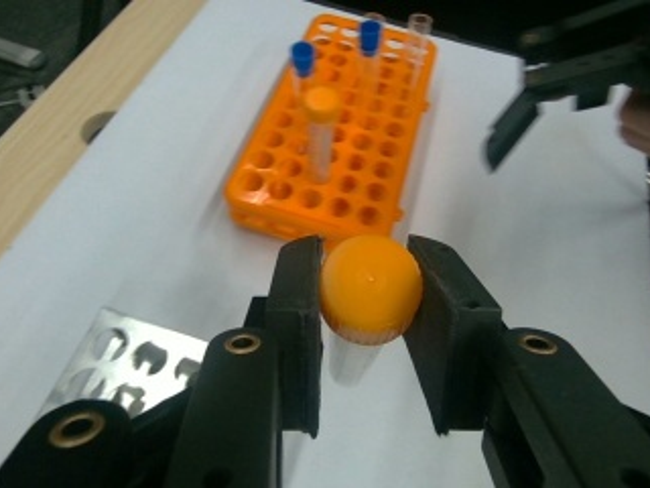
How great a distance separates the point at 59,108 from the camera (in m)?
0.434

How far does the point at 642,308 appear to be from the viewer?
1.160ft

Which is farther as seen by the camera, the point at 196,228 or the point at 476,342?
the point at 196,228

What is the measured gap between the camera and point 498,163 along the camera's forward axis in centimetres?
24.1

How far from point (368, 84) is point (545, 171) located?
192 mm

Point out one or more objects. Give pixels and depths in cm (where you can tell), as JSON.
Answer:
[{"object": "orange rack", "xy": [340, 127]}, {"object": "orange-capped tube", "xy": [370, 291], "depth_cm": 8.4}]

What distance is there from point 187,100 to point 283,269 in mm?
383

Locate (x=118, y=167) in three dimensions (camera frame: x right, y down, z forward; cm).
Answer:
(-17.8, -6.6, 37.7)

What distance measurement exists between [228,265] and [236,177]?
0.223 feet

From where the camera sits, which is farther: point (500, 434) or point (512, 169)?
point (512, 169)

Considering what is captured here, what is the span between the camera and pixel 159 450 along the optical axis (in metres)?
0.062

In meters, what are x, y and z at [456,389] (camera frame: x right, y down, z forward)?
(0.023, 0.026, 0.078)

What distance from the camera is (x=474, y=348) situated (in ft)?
0.247

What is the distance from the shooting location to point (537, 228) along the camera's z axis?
384 millimetres

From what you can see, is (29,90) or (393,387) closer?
(393,387)

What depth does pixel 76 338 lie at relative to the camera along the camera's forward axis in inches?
11.90

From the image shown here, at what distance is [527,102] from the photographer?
22.4cm

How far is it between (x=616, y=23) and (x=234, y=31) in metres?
0.383
